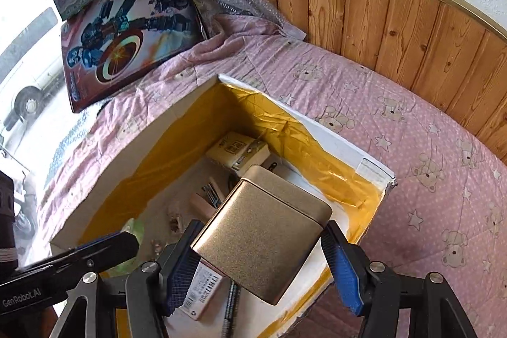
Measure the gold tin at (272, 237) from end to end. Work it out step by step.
Actual size ≈ 4.4 cm
Opposite edges: (223, 203), (305, 260)
Size in the image = √((305 - 223)² + (260 - 203)²) = 100 px
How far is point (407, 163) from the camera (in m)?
0.282
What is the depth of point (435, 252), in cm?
21.2
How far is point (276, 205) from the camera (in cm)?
9.5
